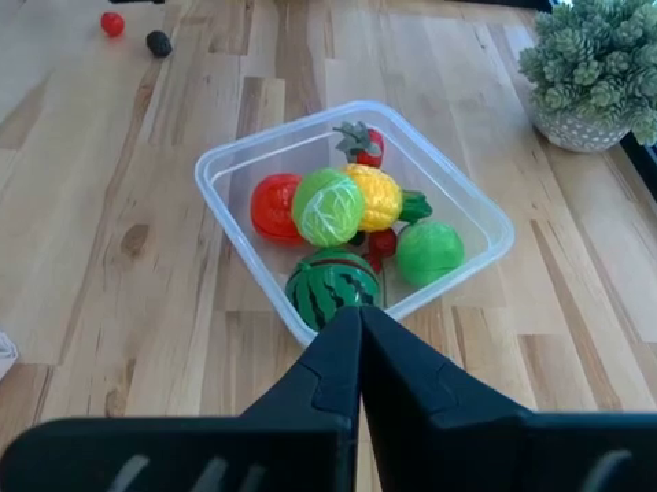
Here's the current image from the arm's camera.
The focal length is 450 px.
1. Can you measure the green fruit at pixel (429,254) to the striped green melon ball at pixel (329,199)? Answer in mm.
91 millimetres.
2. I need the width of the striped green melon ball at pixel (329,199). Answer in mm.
47 millimetres.
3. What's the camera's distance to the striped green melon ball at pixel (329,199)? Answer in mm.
284 millimetres.
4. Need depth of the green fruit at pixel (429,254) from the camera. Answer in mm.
323 millimetres.
